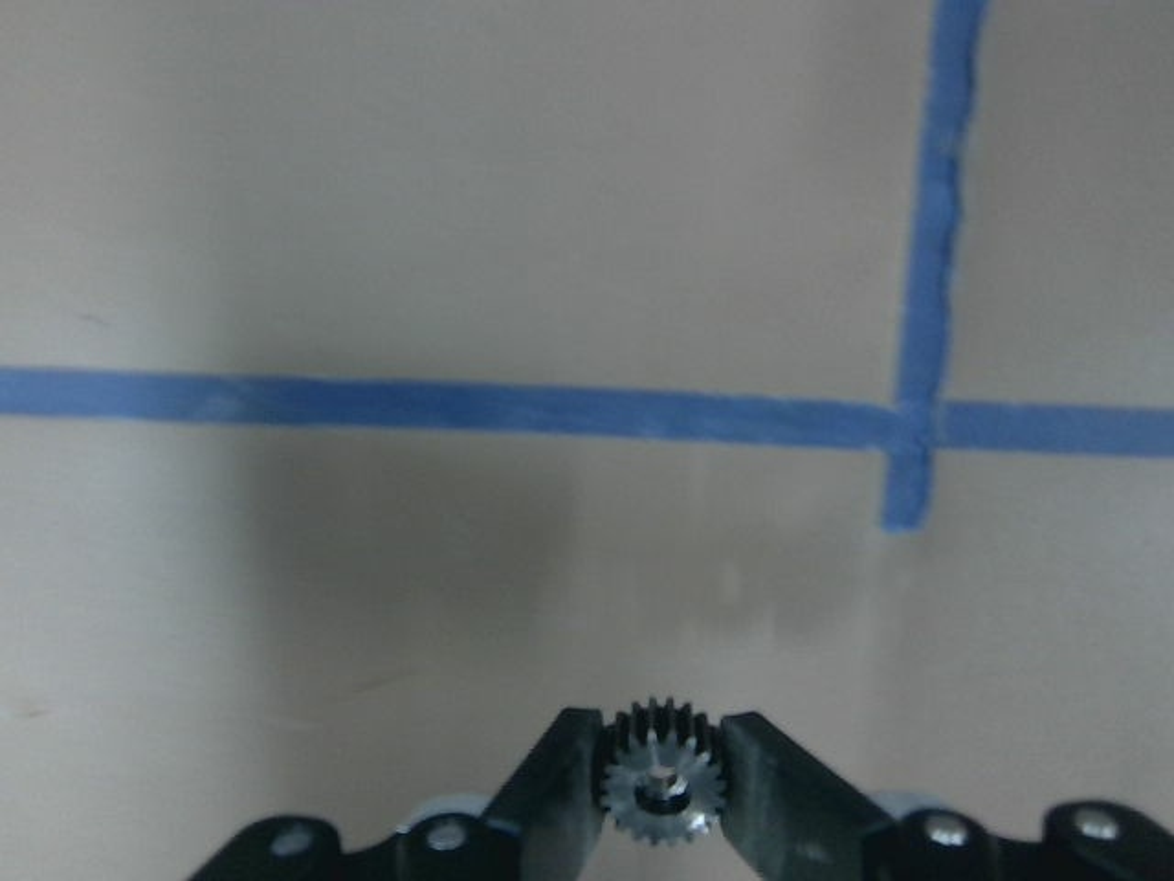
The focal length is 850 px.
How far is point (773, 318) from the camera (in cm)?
16.6
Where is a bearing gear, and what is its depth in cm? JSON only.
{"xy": [663, 784], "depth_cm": 14.0}
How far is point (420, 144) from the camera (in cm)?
16.0
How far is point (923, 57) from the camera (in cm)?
15.4
